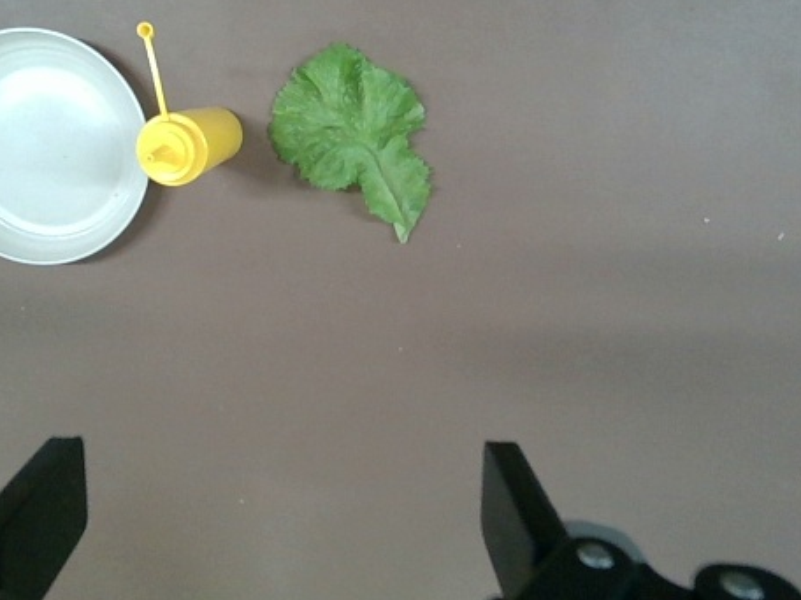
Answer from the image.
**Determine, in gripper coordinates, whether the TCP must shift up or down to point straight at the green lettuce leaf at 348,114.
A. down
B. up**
B

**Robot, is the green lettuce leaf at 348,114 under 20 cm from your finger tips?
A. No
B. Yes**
A

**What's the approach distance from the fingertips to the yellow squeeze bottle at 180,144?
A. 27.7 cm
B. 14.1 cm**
A

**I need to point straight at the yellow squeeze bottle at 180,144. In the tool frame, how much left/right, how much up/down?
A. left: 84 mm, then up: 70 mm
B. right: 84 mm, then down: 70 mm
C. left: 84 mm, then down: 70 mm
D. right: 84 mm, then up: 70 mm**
A

